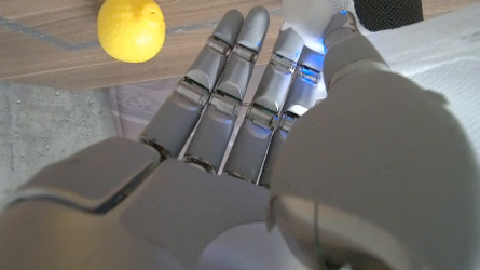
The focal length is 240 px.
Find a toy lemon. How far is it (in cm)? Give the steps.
Location: (131, 25)
Endpoints: (97, 26), (163, 26)
Size in pixels = 163 − 97 = 66 px
Real size ≈ 6.0 cm
Depth = focal length × real size ÷ size in pixels = 240 × 6.0 ÷ 66 = 21.8 cm
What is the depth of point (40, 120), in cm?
50.7
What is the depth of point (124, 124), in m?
0.601
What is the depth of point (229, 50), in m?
0.119
